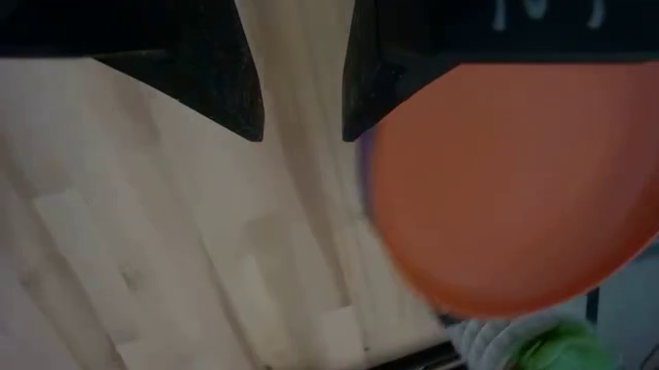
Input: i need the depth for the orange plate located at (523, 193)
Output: 218 mm.
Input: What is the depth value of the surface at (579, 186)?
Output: 222 mm.
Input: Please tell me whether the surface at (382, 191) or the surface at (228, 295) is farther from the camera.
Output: The surface at (228, 295).
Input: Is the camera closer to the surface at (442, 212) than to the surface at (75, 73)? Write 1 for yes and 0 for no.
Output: 1
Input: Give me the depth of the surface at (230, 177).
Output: 347 mm.
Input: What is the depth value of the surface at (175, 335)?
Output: 398 mm.
